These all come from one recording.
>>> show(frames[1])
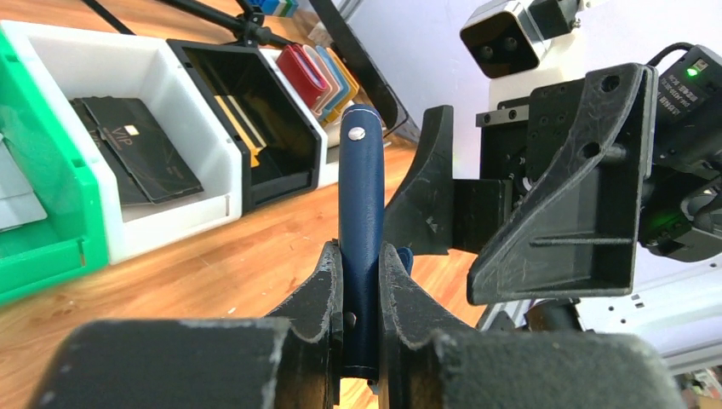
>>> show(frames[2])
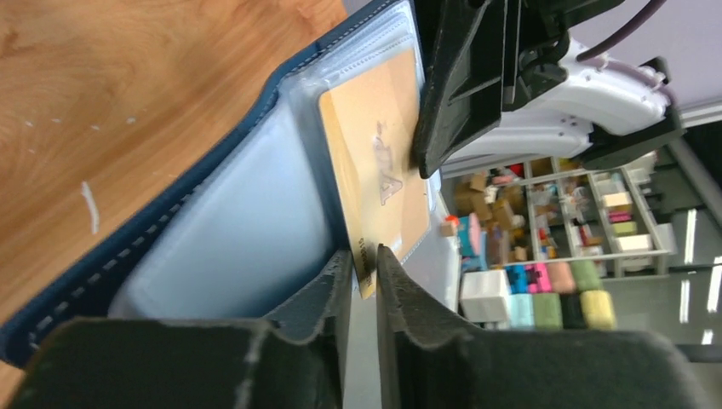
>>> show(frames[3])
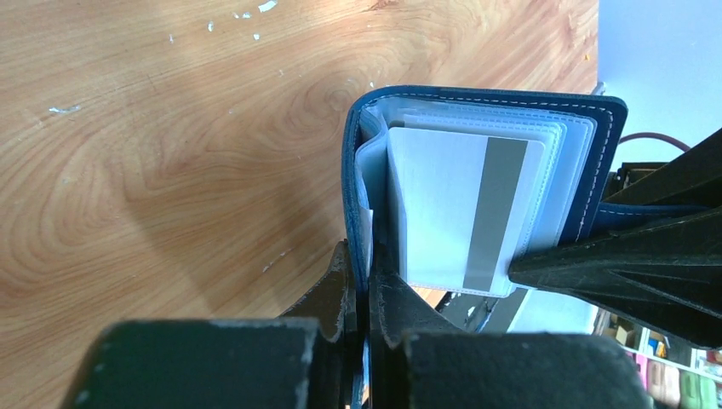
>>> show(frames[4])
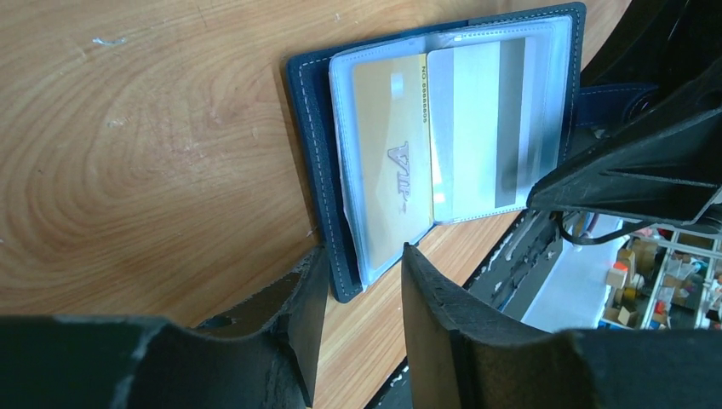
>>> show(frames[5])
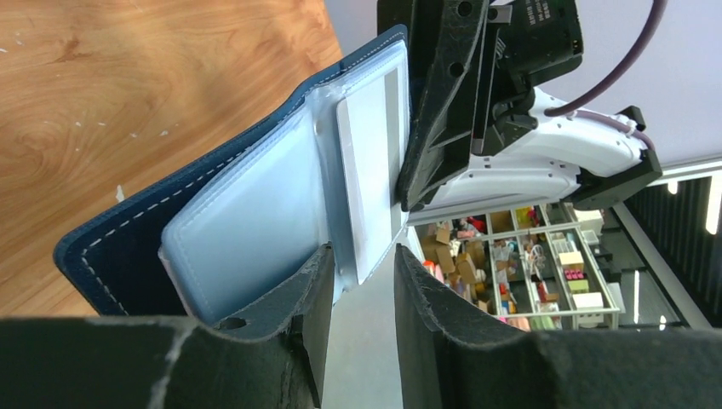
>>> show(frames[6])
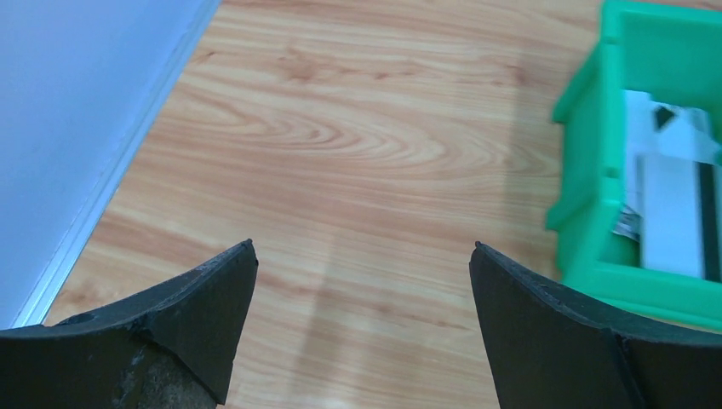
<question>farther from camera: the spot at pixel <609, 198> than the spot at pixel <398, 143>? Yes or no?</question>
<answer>no</answer>
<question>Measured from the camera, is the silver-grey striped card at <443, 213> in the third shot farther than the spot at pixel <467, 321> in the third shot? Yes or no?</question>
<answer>no</answer>
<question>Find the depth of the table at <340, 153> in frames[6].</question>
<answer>about 11 in</answer>
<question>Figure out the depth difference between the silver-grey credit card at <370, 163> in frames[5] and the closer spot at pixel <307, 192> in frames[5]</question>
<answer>about 1 in</answer>
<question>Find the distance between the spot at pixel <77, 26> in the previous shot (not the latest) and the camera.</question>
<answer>about 9 in</answer>
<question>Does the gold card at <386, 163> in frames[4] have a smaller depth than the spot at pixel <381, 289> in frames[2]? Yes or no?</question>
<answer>no</answer>
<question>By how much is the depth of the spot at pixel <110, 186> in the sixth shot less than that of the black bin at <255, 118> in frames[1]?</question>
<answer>7 in</answer>
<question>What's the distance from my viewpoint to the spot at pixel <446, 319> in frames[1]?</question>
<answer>about 3 in</answer>
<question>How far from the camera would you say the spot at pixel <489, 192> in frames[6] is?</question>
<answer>about 10 in</answer>
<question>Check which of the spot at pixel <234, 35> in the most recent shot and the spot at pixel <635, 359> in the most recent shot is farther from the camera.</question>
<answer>the spot at pixel <234, 35> in the most recent shot</answer>
